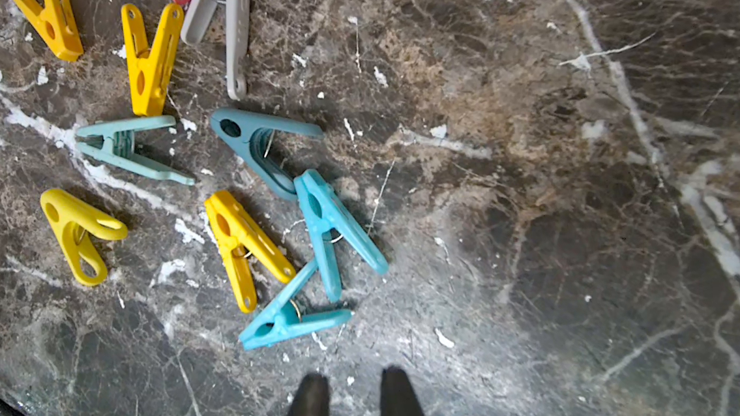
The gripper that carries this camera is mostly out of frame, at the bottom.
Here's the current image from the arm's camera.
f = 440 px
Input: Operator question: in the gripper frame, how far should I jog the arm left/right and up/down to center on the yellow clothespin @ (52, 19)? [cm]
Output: 16.9 cm left, 3.8 cm up.
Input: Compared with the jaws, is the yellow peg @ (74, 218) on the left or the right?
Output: Left.
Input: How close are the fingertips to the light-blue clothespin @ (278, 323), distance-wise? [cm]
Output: 11.9 cm.
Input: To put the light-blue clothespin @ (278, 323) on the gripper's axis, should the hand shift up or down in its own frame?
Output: Down.
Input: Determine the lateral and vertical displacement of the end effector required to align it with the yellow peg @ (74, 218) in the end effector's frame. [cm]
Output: 15.1 cm left, 5.0 cm down.
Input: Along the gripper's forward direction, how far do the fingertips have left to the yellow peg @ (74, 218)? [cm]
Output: 13.1 cm.
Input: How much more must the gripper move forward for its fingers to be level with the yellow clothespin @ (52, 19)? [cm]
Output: 18.3 cm.
